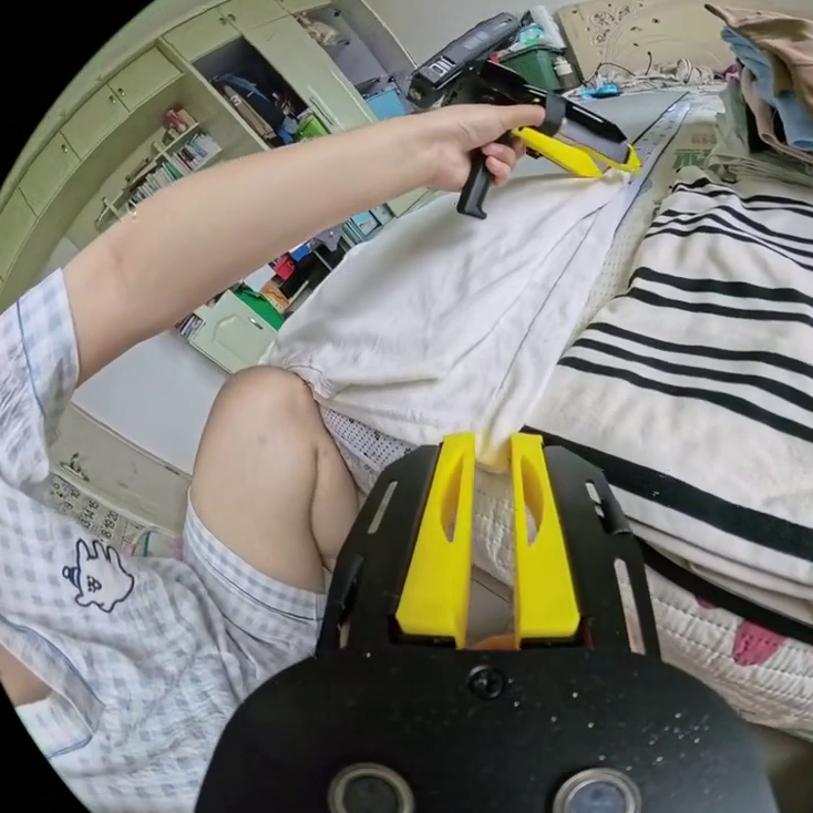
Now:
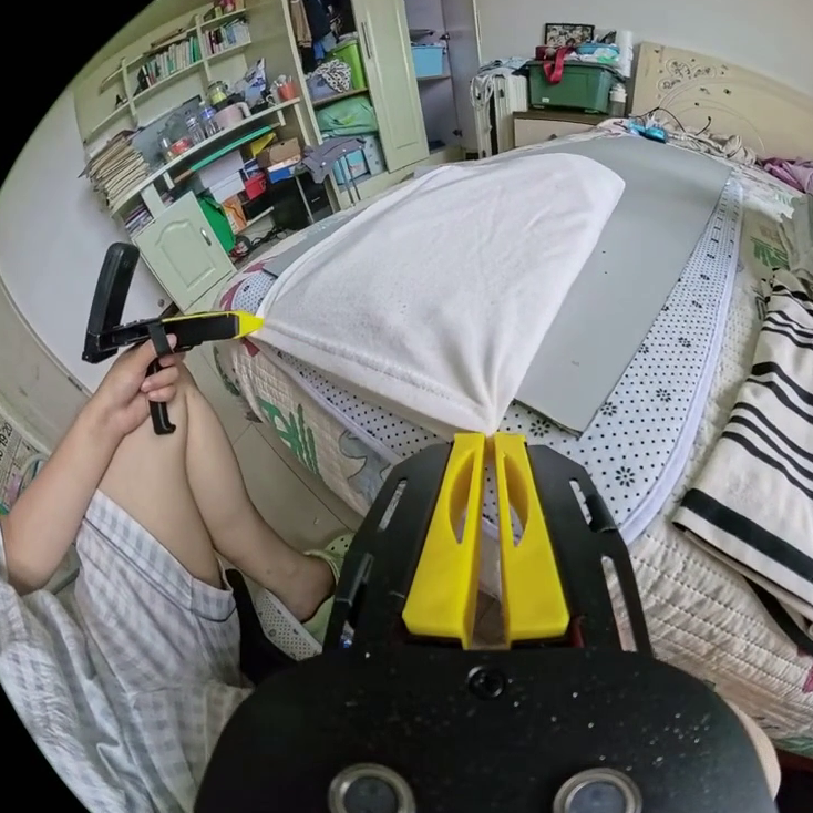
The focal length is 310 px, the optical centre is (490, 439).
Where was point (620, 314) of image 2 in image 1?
[477, 295]
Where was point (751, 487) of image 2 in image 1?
[572, 405]
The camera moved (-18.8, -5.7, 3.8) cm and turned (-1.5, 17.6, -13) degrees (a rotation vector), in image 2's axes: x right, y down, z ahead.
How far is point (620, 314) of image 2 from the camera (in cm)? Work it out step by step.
Same point in image 1: (477, 295)
Lens distortion: too large to triangulate
Estimated depth ~ 25.4 cm
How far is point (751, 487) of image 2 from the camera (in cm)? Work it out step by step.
Same point in image 1: (572, 405)
Lens distortion: too large to triangulate
Estimated depth ~ 17.1 cm
